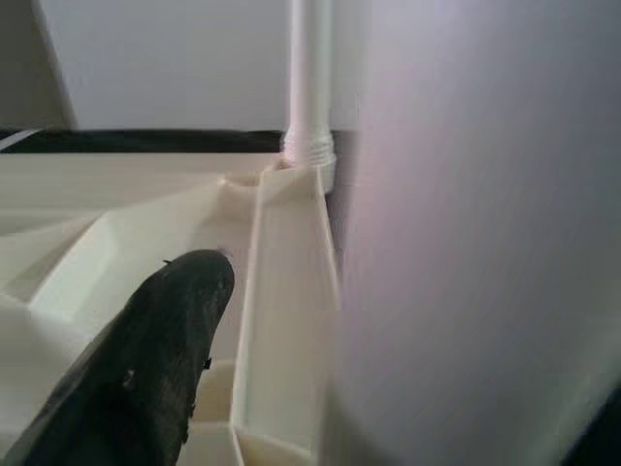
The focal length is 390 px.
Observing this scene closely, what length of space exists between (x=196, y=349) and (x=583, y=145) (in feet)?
0.337

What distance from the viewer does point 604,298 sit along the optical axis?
102 millimetres

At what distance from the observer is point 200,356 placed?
76mm

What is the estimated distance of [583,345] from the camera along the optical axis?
104 mm

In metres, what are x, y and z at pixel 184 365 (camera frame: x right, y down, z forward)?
(-0.023, 0.025, 0.070)

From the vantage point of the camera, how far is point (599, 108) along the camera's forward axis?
0.093 meters

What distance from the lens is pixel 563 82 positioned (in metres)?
0.097

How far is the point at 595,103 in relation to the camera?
0.094 meters

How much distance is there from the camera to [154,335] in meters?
0.065

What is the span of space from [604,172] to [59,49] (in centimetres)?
67.1

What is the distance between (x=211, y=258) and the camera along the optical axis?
0.311ft

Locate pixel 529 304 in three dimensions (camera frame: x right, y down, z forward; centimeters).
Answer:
(6.2, 2.2, 10.8)

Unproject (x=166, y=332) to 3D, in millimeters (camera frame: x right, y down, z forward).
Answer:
(-25, 18, 67)

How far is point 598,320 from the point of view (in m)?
0.103

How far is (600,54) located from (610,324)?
0.069 m
